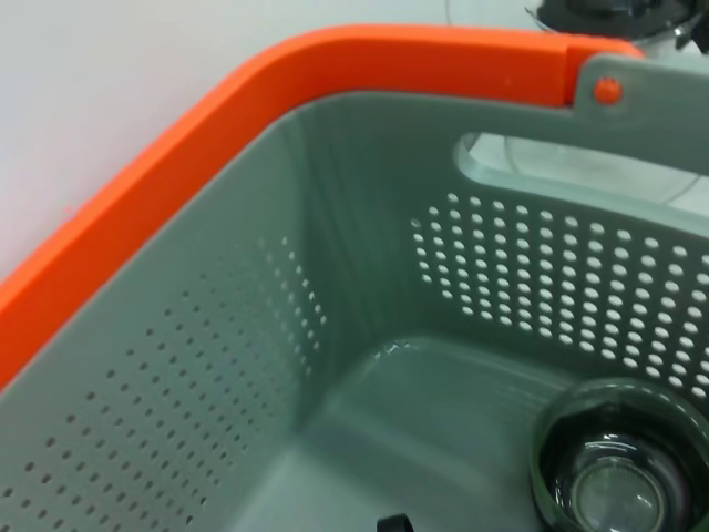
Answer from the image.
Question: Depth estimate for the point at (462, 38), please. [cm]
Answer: About 23.2 centimeters

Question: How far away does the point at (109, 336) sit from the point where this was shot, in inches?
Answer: About 9.3 inches

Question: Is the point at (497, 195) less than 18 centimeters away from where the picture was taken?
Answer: No

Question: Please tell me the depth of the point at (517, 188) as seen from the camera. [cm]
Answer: About 26.8 centimeters

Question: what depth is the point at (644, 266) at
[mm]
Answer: About 263 millimeters

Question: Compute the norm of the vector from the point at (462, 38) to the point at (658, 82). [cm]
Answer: About 6.5 centimeters

